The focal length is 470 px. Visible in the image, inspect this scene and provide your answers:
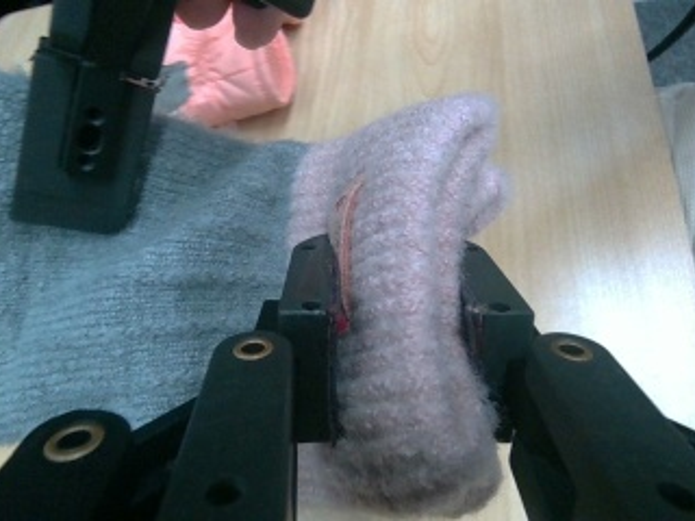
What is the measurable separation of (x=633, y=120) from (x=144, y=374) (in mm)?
280

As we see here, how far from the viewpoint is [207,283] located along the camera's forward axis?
117mm

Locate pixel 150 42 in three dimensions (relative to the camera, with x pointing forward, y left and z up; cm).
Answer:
(9.5, 4.0, 4.4)

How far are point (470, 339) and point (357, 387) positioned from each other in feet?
0.069

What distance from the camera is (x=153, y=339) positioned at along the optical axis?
0.110 m

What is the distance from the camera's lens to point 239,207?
0.428 feet

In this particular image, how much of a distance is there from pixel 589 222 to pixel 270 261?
0.194m

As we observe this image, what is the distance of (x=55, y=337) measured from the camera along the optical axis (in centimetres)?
12.4

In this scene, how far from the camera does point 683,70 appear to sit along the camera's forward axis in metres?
1.030

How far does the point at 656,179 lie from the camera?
0.247m

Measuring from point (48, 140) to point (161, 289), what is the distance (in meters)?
0.041

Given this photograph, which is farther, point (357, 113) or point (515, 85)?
point (357, 113)

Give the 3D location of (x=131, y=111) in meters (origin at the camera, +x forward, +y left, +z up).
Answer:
(0.105, 0.048, 0.033)

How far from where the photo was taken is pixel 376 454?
0.079m

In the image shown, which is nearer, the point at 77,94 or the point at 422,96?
the point at 77,94

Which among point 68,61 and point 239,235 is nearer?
point 68,61

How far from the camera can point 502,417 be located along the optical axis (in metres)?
0.080

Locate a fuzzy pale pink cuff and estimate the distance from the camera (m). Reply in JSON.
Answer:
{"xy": [413, 176], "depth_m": 0.096}
